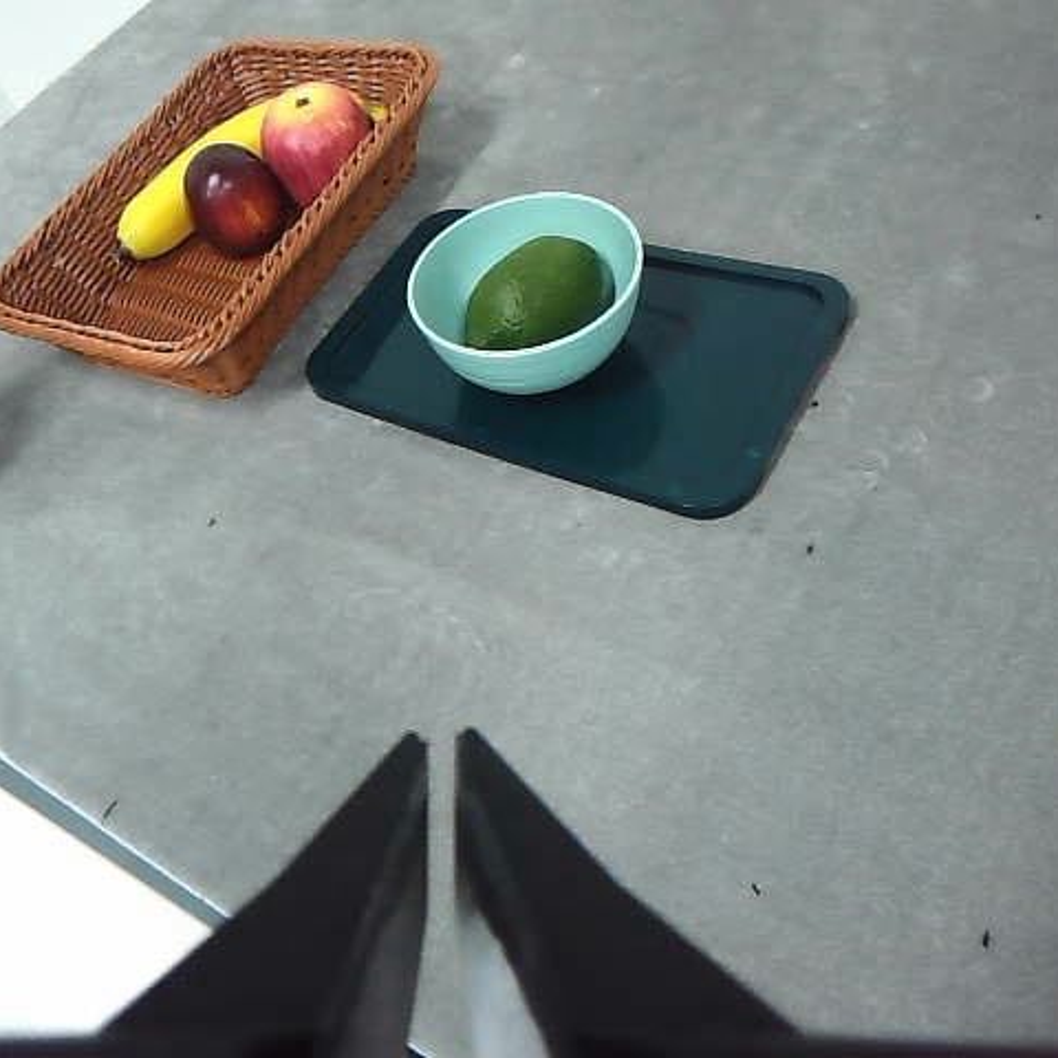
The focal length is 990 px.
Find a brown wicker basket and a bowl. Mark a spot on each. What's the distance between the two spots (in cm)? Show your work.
Brown wicker basket: at (214, 331), depth ≈ 53.1 cm
Bowl: at (450, 265), depth ≈ 52.7 cm
Offset in the image plane ≈ 13.1 cm
Depth offset = 53.1 − 52.7 = 0.4 cm
Total distance = √(offset in the image plane² + depth offset²) = √(13.1² + 0.4²) = 13.1 cm
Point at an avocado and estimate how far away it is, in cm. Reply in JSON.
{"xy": [554, 285], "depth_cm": 49.0}
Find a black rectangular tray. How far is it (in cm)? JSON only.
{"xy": [679, 424], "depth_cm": 48.7}
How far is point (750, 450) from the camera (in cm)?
46.8
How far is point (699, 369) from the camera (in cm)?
50.6
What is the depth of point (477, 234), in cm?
53.2
